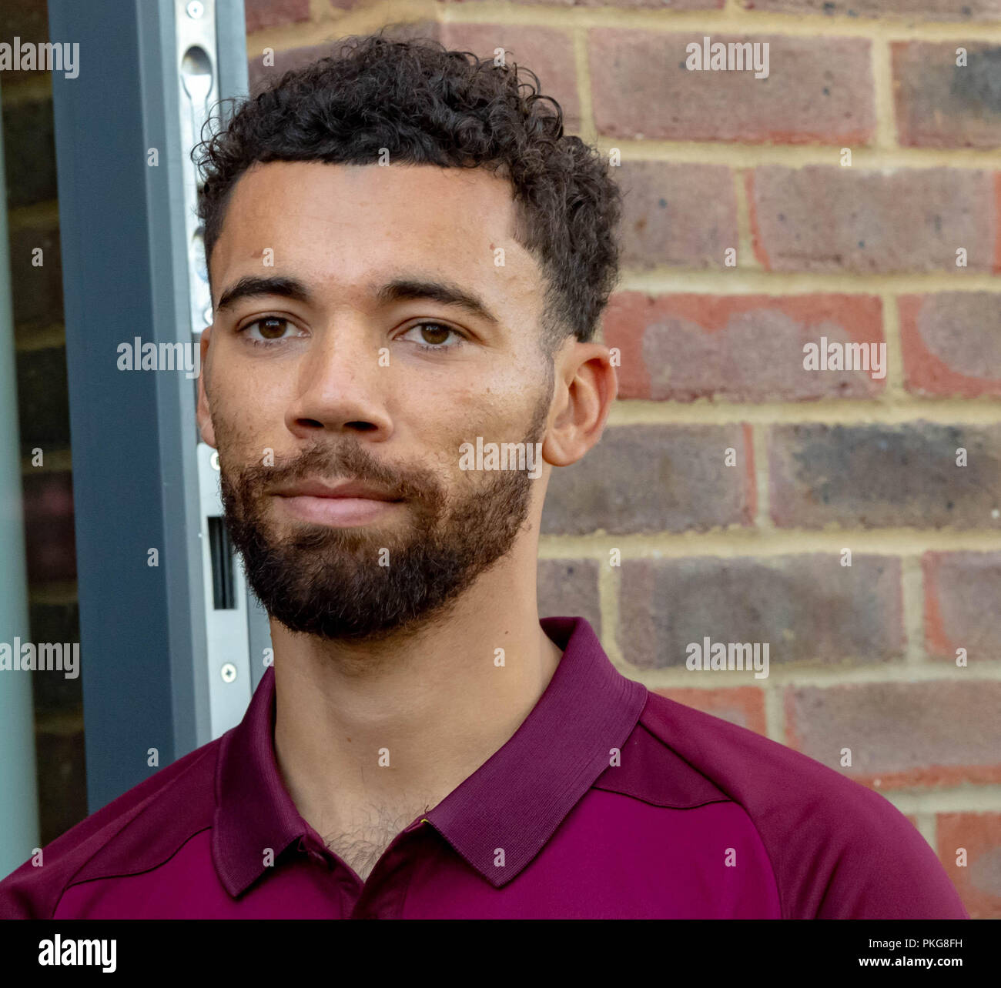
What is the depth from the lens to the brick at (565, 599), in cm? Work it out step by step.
Edge pixels: (596, 561), (596, 632)
Real size parallel to the image plane ≈ 4.3 cm
Size in pixels = 632 - 561 = 71 px
Focal length ≈ 3620 px
Depth = focal length * real size / size in pixels = 3620 * 4.3 / 71 = 219.2 cm
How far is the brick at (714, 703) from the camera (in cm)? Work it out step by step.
Edge pixels: (656, 688), (766, 731)
Real size parallel to the image plane ≈ 7.1 cm
Size in pixels = sqrt((766 - 656)^2 + (731 - 688)^2) = 118 px
Depth = focal length * real size / size in pixels = 3620 * 7.1 / 118 = 217.8 cm
